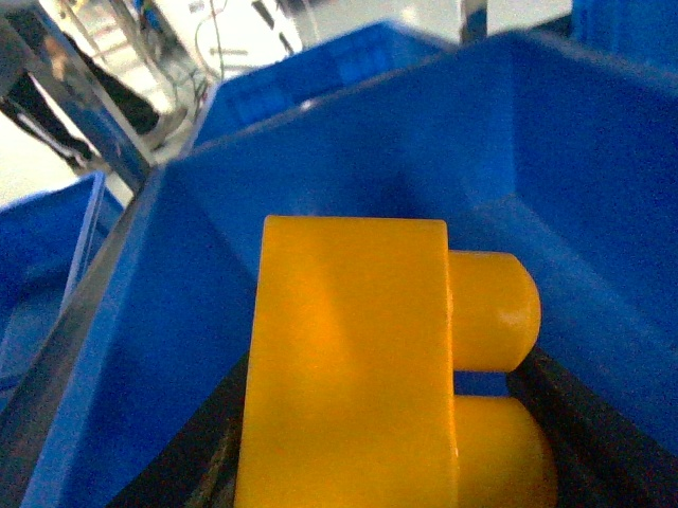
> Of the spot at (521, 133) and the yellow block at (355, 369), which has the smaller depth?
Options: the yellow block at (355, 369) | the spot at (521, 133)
the yellow block at (355, 369)
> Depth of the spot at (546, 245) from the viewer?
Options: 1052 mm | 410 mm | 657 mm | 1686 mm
410 mm
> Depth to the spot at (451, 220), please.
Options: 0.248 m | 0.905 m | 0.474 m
0.474 m
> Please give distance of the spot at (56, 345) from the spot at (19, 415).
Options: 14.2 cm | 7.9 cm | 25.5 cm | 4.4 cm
7.9 cm
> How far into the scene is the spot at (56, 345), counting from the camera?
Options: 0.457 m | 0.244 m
0.457 m
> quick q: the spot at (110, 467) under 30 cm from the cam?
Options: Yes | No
Yes
